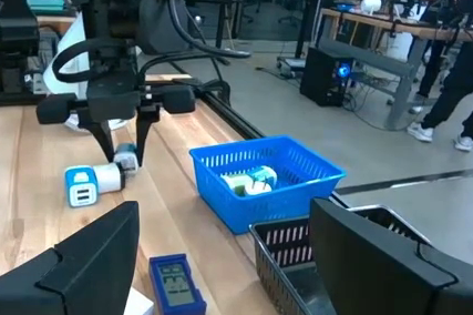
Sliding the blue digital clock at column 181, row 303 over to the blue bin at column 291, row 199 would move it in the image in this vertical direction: up.
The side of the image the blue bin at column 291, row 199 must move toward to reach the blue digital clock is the left.
